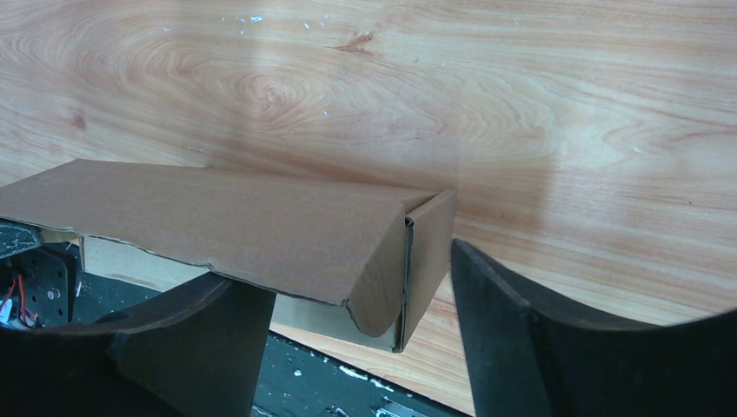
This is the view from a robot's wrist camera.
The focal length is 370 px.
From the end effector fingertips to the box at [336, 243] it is 0.036 metres.
